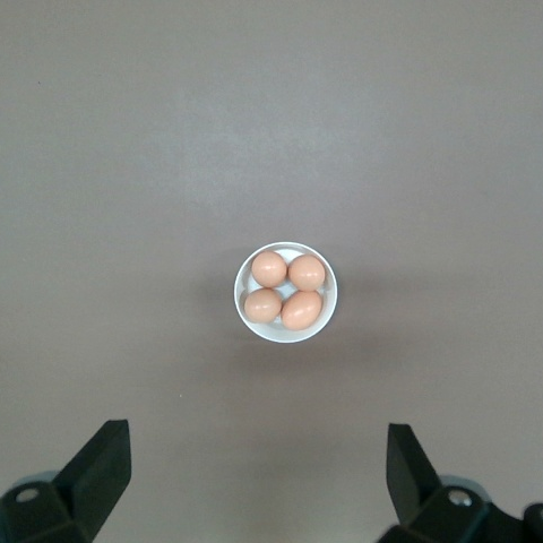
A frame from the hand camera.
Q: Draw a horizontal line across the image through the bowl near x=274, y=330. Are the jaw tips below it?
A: yes
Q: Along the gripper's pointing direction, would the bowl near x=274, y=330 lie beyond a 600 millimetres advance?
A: no
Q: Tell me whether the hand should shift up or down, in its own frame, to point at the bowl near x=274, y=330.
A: down
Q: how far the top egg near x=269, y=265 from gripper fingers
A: ~0.345 metres
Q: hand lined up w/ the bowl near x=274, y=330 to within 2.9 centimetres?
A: no
